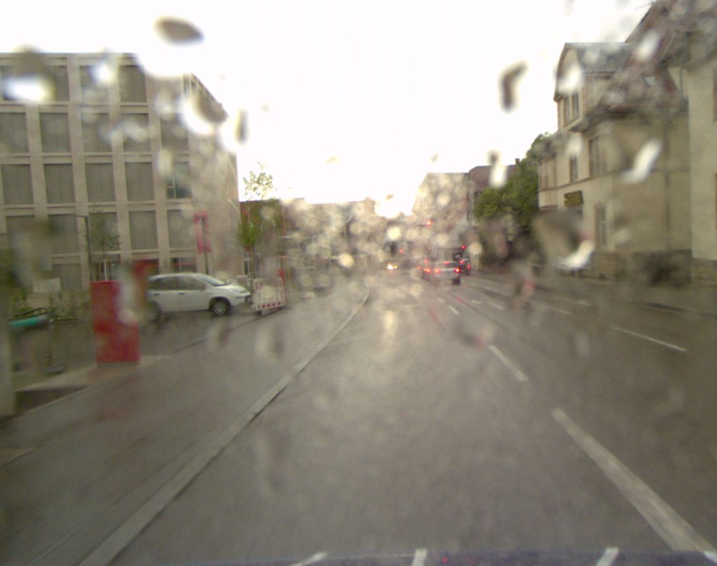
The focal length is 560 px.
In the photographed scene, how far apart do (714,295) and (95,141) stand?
44397mm

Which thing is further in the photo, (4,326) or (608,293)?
(608,293)

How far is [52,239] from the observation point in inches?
1774

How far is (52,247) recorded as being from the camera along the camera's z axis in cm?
4505

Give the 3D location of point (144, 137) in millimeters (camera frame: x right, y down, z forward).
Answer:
(-16038, -11268, 45517)

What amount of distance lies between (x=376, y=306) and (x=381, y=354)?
10549mm

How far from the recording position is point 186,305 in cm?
1932

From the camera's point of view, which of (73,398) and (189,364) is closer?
(73,398)

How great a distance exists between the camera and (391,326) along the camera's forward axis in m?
14.3

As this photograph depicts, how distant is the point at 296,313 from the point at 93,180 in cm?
3428

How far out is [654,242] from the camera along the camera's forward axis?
909 inches

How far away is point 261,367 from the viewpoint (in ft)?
31.1

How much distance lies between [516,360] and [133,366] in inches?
239

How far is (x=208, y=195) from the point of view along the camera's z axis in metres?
46.3

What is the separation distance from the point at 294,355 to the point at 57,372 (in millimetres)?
3857

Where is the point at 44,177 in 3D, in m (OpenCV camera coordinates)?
(-22.69, -7.90, 44.55)

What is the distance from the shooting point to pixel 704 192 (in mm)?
15801

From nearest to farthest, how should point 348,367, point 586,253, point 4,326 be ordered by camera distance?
point 4,326 → point 348,367 → point 586,253

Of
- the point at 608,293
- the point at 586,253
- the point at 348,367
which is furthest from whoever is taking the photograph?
the point at 586,253

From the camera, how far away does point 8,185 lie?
44426mm

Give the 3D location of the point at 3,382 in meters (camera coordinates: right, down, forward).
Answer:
(-3.57, 1.01, 6.30)

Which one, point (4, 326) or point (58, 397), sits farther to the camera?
point (58, 397)

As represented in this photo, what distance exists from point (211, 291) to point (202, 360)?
29.6 feet
